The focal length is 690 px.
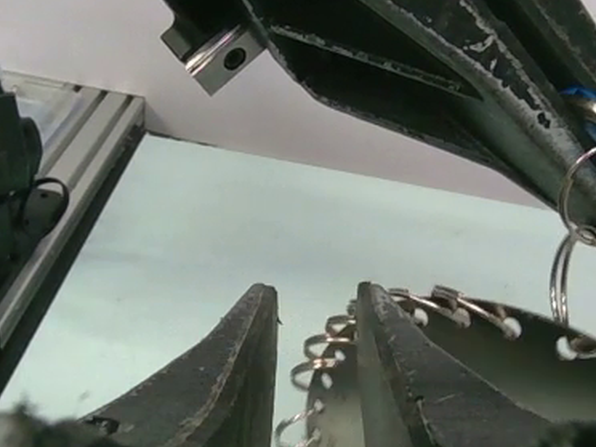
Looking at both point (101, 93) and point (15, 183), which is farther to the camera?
point (101, 93)

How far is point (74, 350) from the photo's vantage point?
482 mm

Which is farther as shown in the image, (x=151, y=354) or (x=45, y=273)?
(x=45, y=273)

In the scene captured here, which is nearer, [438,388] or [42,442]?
[42,442]

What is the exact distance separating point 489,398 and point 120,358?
43.1 cm

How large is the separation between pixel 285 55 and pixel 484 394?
88mm

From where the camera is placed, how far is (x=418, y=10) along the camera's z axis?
102 mm

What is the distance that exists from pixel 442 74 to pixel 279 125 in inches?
26.28

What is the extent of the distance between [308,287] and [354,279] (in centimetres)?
4.4

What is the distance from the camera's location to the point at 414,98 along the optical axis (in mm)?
142

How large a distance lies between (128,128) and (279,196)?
0.621 ft

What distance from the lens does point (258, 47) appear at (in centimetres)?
15.7

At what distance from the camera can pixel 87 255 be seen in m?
0.560

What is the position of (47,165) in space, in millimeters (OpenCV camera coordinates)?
(-232, -54, 644)

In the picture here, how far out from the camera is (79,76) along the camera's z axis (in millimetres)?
775

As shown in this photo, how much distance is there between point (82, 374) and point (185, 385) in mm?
407

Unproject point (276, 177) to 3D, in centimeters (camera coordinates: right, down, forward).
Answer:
(-2.1, -4.7, 69.5)

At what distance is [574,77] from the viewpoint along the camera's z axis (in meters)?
0.106

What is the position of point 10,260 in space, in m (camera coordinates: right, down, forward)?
(-0.213, 0.027, 0.516)

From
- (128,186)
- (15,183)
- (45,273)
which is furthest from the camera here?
(128,186)

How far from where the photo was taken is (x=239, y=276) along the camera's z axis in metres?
0.568

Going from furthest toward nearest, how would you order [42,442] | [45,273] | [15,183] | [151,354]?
[45,273] > [151,354] > [15,183] > [42,442]

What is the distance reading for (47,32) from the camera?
2.456ft
